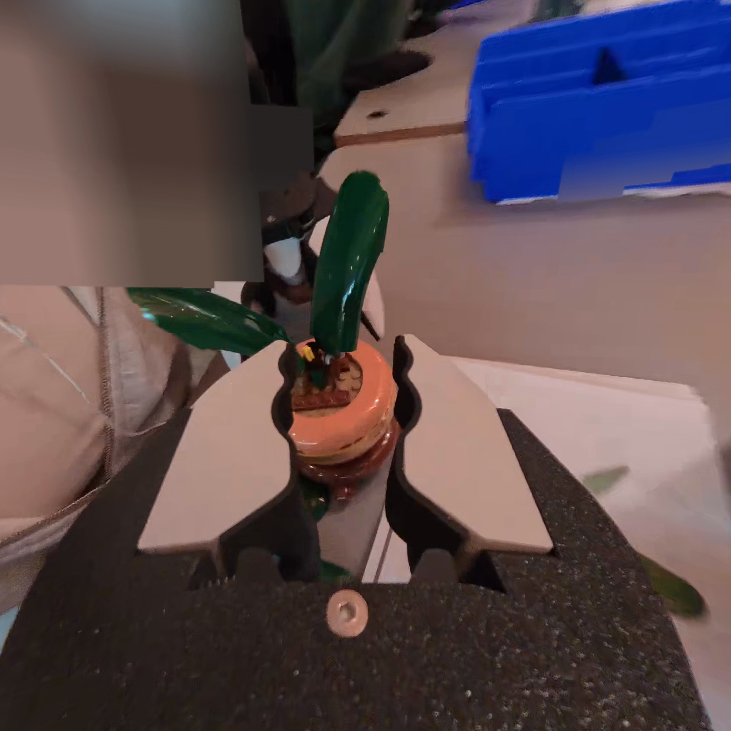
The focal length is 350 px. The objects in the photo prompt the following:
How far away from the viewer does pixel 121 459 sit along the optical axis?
254mm

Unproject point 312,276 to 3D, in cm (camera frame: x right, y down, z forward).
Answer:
(-4.3, -7.1, 27.9)

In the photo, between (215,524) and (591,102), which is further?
(591,102)

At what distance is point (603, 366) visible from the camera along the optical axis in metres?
0.262

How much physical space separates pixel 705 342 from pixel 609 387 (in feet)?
0.263

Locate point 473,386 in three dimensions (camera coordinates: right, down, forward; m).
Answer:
(0.031, 0.006, 0.102)

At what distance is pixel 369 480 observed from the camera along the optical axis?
0.234 metres

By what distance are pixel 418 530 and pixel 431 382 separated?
43mm

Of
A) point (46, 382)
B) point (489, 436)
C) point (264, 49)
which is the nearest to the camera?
point (489, 436)

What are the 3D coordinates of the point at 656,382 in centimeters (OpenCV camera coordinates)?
(19.7, 1.2, 24.8)

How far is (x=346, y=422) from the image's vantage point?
18.0cm

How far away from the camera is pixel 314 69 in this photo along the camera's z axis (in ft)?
2.557

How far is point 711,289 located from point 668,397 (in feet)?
0.395

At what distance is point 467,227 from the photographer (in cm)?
39.5

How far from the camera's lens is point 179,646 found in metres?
0.044

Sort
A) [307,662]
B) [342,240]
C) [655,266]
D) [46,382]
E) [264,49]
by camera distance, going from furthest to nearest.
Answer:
[264,49] → [655,266] → [46,382] → [342,240] → [307,662]

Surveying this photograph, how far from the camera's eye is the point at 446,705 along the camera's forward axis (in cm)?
4.1

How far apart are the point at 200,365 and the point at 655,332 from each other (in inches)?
14.98

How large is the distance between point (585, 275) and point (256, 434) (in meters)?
0.339

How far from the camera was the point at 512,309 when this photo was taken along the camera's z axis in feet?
1.015

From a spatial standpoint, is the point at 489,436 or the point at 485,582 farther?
the point at 489,436

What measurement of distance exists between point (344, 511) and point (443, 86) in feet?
2.471

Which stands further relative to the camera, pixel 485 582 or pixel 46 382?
pixel 46 382
